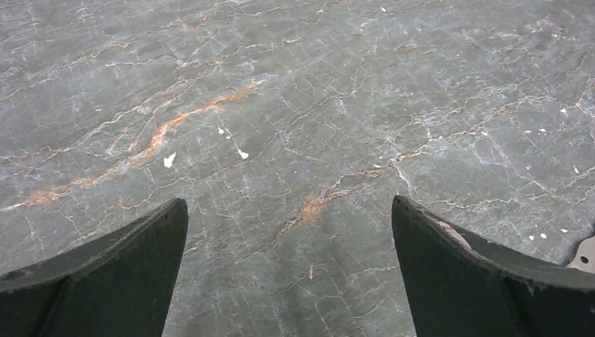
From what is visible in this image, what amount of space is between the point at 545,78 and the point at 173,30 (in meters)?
0.289

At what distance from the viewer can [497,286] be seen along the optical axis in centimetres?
7.4

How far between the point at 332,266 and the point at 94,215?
0.142 meters

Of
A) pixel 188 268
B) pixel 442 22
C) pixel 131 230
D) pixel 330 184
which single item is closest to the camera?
pixel 131 230

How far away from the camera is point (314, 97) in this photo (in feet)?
0.818

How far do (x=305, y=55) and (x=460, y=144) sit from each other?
0.426ft

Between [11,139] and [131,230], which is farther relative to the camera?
[11,139]

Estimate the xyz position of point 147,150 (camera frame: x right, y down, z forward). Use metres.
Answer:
(-0.098, -0.012, 0.228)

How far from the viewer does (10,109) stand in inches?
9.55

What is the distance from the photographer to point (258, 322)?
0.591 ft

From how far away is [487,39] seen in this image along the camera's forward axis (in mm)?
279

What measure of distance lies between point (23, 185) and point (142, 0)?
0.181 meters

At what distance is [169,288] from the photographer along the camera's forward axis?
4.98 inches

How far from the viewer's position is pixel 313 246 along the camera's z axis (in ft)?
0.654

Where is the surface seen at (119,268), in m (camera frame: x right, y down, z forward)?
(-0.046, 0.026, 0.091)

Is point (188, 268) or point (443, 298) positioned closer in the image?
point (443, 298)

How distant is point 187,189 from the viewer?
0.215 m

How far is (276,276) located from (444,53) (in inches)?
8.23

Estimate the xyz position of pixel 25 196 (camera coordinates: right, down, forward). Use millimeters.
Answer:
(-166, 17, 212)

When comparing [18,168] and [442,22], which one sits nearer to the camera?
[18,168]

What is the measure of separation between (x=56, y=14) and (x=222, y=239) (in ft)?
0.824

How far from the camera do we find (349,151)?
229 mm

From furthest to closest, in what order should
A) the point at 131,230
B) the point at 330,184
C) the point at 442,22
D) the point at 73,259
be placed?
the point at 442,22 > the point at 330,184 > the point at 131,230 > the point at 73,259
